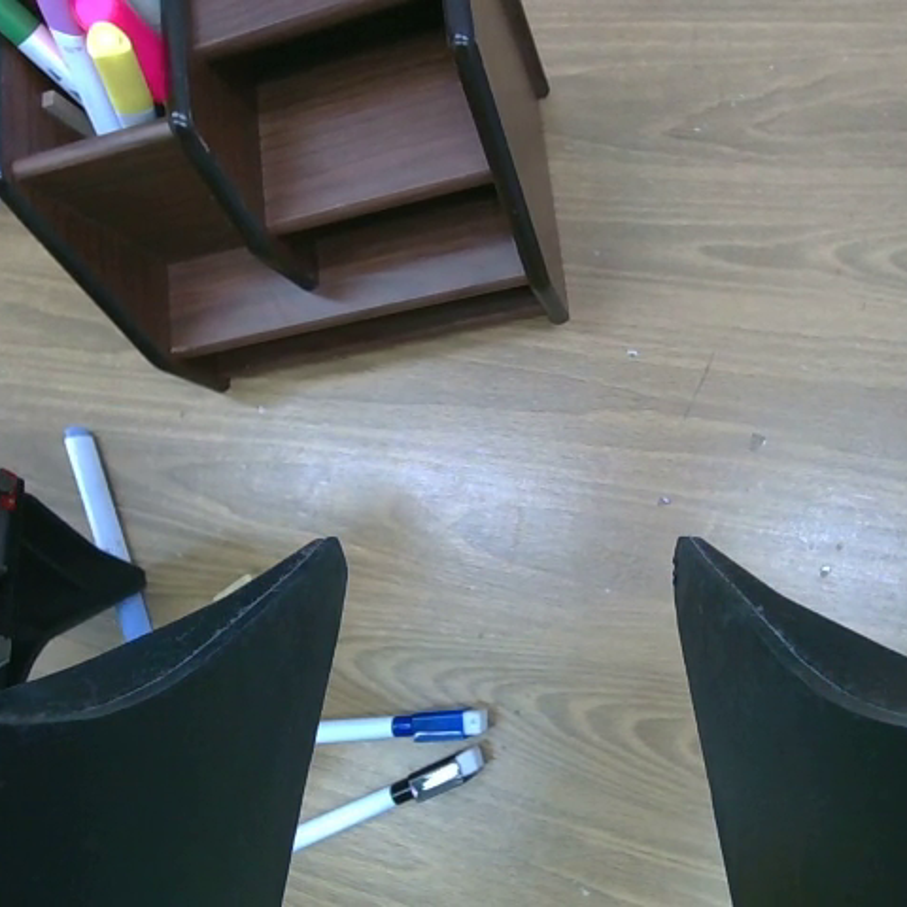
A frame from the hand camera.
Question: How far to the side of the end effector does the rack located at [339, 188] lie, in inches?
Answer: 2.7 to the left

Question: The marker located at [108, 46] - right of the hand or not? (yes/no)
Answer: no

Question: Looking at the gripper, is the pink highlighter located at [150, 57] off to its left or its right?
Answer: left

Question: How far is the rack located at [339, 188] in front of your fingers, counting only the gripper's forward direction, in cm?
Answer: 18.0

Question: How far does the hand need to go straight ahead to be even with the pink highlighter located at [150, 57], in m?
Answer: 0.182

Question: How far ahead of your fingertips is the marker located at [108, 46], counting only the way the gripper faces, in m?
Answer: 0.165

